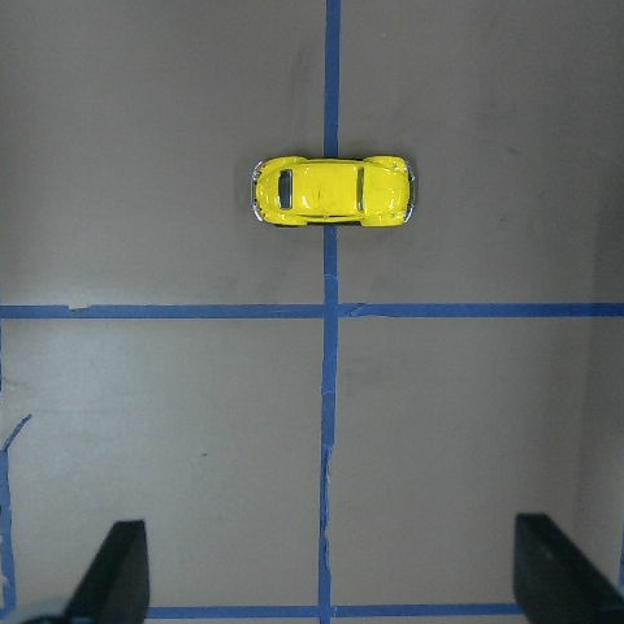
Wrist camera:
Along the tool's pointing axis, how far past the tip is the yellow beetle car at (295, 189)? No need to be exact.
25 centimetres
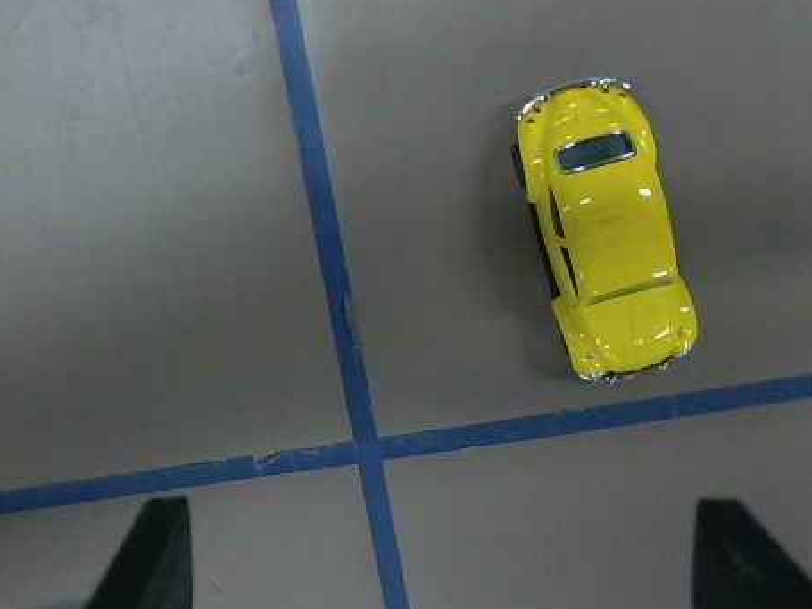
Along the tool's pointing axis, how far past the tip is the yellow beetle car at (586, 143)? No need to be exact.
13 centimetres
